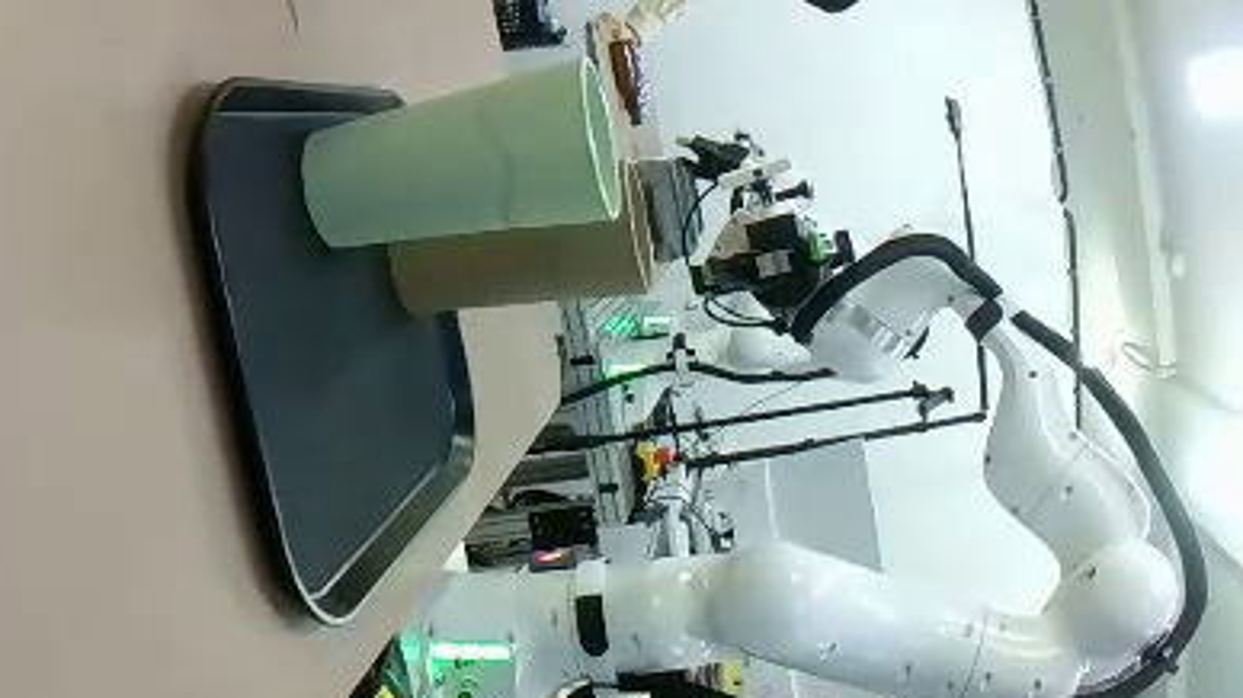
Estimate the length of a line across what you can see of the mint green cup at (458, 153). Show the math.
Actual span ~ 7.0 cm
Edges: (451, 96), (468, 233)
Span in pixels = sqrt((468 - 451)**2 + (233 - 96)**2) = 138 px
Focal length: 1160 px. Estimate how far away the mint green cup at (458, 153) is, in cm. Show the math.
Distance from the camera = focal length * actual span / span in pixels = 1160 * 7.0 / 138 = 58.8 cm
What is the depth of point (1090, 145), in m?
4.001
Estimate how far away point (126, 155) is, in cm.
43.8
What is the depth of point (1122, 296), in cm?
409.0
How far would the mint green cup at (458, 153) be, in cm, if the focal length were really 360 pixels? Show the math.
Distance from the camera = focal length * actual span / span in pixels = 360 * 7.0 / 138 = 18.3 cm
